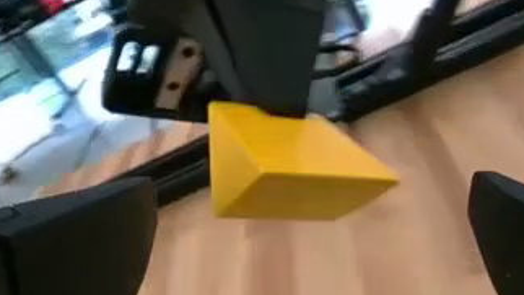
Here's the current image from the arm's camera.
[INFO] the yellow block sideways correction: left by 0.2 inches
[INFO] up-down alignment to the yellow block, tool frame: up by 0.3 inches
[INFO] the yellow block z distance from camera: 4.1 inches
